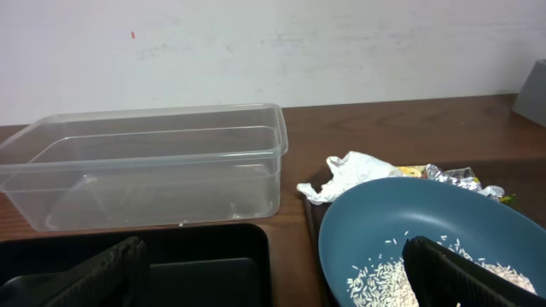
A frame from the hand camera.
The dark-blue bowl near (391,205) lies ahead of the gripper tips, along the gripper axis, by 18.3 centimetres.
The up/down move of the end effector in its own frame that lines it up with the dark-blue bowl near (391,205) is 11.7 centimetres down.
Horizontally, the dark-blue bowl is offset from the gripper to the right.
